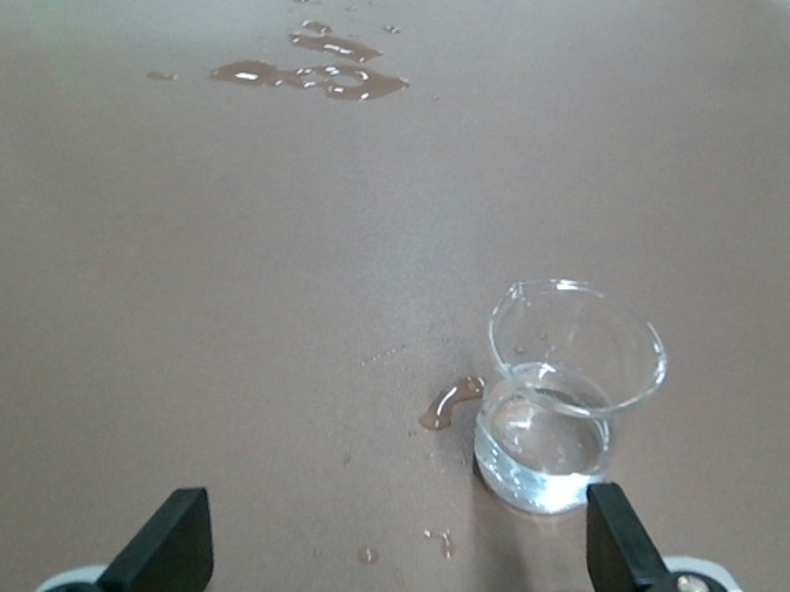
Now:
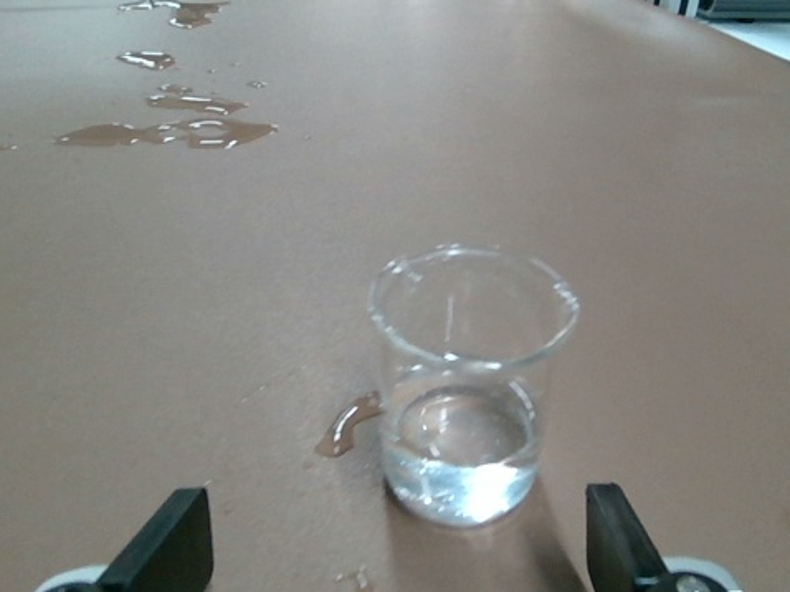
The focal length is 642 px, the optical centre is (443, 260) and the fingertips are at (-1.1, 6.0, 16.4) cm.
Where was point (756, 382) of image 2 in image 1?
out of view
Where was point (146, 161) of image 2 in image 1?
[288, 106]
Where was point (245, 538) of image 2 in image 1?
[358, 487]
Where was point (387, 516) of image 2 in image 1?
[472, 491]
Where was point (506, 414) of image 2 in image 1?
[585, 424]
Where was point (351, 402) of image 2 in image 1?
[452, 382]
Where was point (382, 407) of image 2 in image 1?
[479, 392]
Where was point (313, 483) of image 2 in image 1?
[415, 450]
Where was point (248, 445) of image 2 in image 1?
[364, 407]
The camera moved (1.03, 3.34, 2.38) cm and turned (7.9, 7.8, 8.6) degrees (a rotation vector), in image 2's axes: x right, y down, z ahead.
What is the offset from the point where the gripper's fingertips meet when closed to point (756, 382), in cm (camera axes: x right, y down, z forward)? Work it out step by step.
In image 1: out of view, so can't triangulate
Depth by eye ≈ 22.1 cm
Right of the camera = (x - centre x) × depth / focal length = (756 - 443) × 22.1 / 642 = 10.8 cm
Down from the camera = (y - centre y) × depth / focal length = (382 - 260) × 22.1 / 642 = 4.2 cm
Offset = (right, down, depth) - fingertips = (10.8, 4.2, 22.1) - (-1.1, 6.0, 16.4) = (11.9, -1.8, 5.7) cm
Between the fingers? no
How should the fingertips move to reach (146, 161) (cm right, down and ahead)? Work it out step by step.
In image 1: (288, 106)
Lens distortion: small
Corrected for the turn = (288, 106) rotated by (-7.9, -7.8, -8.6) degrees = (181, 224)
Disparity in y = 224 - 161 = 63 px
Pixels from centre = 224 - 260 = -36 px
Depth = (focal length × move down - pixels from centre × move ahead) / disparity = (642 × 3.34 - (-36) × 2.38) / 63 = (2144.28 - (-85.68)) / 63 = 2229.96 / 63 = 35.4 cm
Right of the camera = (x - centre x) × depth / focal length = (146 - 443) × 35.4 / 642 = -16.4 cm
Down from the camera = (y - centre y) × depth / focal length = (161 - 260) × 35.4 / 642 = -5.5 cm
Offset = (right, down, depth) - fingertips = (-16.4, -5.5, 35.4) - (-1.1, 6.0, 16.4) = (-15.3, -11.5, 19.0) cm
Between the fingers? no
